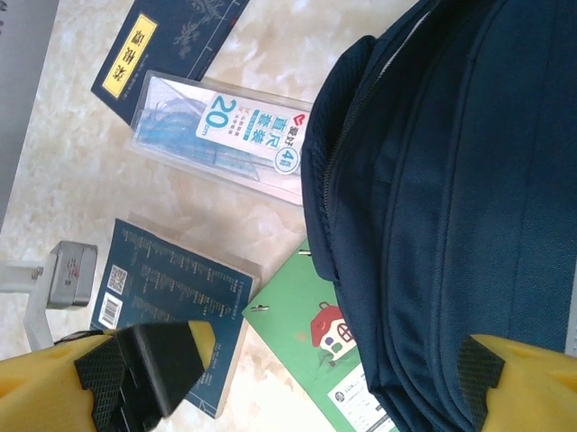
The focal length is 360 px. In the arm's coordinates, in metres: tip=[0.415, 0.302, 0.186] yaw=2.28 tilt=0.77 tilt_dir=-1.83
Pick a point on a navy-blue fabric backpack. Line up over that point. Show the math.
Navy-blue fabric backpack: pixel (439, 150)
Spot straight below the gripper: (390, 314)
Error right in the picture: about 0.031 m
Error up in the picture: about 0.085 m
Picture right, in the arm's axes = (cos(yaw), sin(yaw)) = (cos(2.28), sin(2.28)) = (-0.651, 0.759)
Picture up, in the arm's axes = (-sin(yaw), cos(yaw)) = (-0.759, -0.651)
Move = error right * picture right + error up * picture up = 0.031 * (-0.651, 0.759) + 0.085 * (-0.759, -0.651) = (-0.085, -0.032) m
Target = tip + move = (0.415, 0.302) + (-0.085, -0.032) = (0.330, 0.270) m
Length of the move = sqrt((-0.085)^2 + (-0.032)^2) = 0.091 m
Lined up before moving (within 0.02 m)? 0.091 >= 0.02, so no
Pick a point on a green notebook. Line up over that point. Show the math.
Green notebook: pixel (297, 317)
Spot straight below the gripper: (390, 314)
Error right in the picture: about -0.078 m
Error up in the picture: about -0.009 m
Picture right, in the arm's axes = (cos(yaw), sin(yaw)) = (cos(2.28), sin(2.28)) = (-0.651, 0.759)
Picture up, in the arm's axes = (-sin(yaw), cos(yaw)) = (-0.759, -0.651)
Move = error right * picture right + error up * picture up = -0.078 * (-0.651, 0.759) + (-0.009) * (-0.759, -0.651) = (0.058, -0.053) m
Target = tip + move = (0.415, 0.302) + (0.058, -0.053) = (0.473, 0.249) m
Length of the move = sqrt(0.058^2 + (-0.053)^2) = 0.079 m
Lined up before moving (within 0.02 m)? 0.079 >= 0.02, so no
